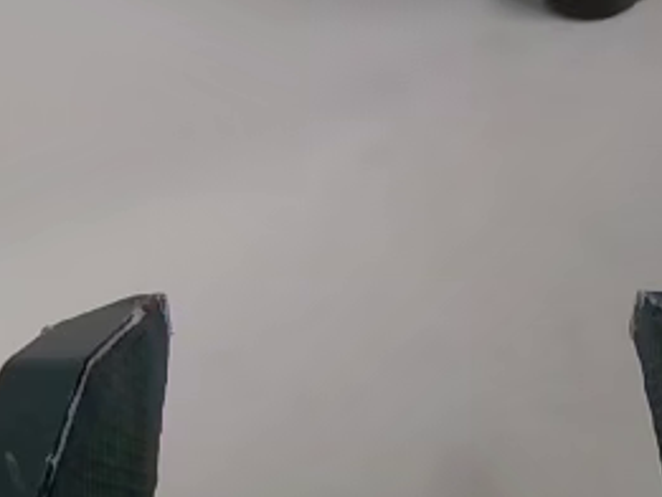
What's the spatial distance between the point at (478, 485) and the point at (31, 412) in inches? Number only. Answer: 2.9
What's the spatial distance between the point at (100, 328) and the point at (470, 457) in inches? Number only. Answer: 2.6
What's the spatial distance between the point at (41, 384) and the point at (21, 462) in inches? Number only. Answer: 0.3
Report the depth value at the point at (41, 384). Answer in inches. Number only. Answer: 3.0
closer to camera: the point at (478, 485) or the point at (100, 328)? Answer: point at (100, 328)
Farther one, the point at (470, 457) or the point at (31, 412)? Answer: point at (470, 457)
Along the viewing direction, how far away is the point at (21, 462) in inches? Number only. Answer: 2.7
